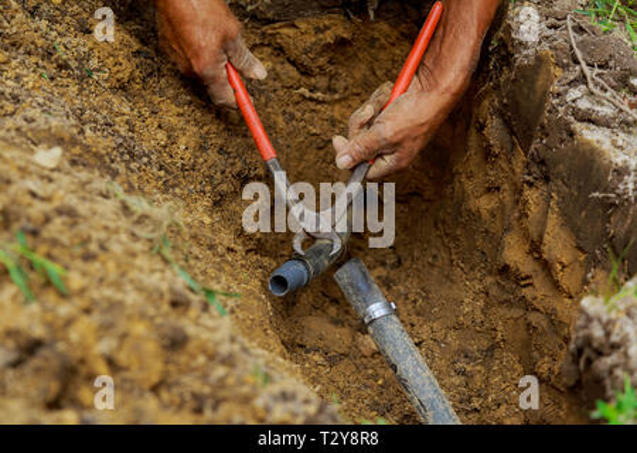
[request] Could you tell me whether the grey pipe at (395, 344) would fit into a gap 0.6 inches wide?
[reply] no
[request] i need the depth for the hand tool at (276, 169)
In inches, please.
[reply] 34.6 inches
